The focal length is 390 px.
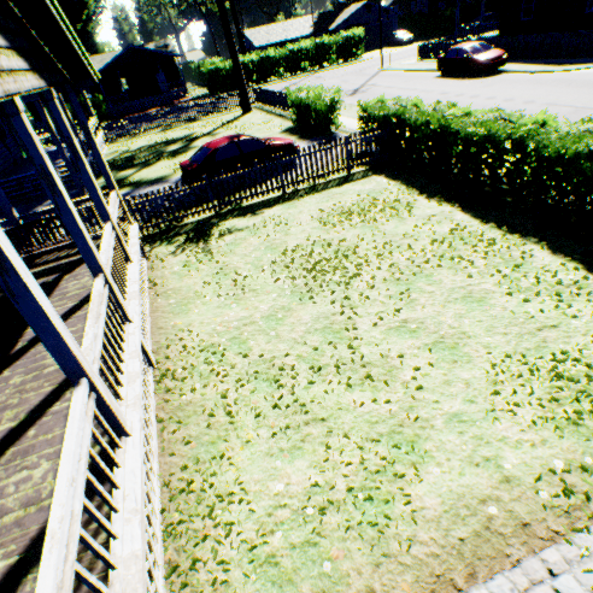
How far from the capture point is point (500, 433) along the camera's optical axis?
4879 mm

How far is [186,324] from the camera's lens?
8.05 metres

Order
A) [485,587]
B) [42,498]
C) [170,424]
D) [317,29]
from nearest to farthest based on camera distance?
[485,587]
[42,498]
[170,424]
[317,29]

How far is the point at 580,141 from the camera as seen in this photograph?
8069mm

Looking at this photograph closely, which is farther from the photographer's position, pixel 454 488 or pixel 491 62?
pixel 491 62

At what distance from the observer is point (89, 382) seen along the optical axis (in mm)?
3908

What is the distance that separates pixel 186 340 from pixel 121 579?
15.7 ft

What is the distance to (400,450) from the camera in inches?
193

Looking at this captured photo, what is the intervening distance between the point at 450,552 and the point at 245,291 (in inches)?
245

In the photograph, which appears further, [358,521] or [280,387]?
[280,387]

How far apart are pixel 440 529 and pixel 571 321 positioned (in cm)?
413

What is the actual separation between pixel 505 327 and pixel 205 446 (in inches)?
201

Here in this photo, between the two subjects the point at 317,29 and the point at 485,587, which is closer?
the point at 485,587

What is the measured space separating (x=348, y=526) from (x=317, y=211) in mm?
9215

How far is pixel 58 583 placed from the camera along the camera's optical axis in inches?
91.5

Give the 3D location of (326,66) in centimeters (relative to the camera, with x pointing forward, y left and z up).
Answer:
(5010, -360, 2888)

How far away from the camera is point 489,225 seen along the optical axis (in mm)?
9215

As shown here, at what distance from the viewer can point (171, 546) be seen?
434cm

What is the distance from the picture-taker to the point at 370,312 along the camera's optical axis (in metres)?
7.34

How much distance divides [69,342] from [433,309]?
5.84 metres

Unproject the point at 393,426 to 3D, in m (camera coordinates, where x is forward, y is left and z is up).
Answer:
(5.21, -1.31, -1.77)

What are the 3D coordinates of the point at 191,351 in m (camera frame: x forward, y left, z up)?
(7.28, 2.03, -1.06)

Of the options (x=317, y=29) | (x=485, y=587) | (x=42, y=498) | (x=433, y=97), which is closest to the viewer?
(x=485, y=587)
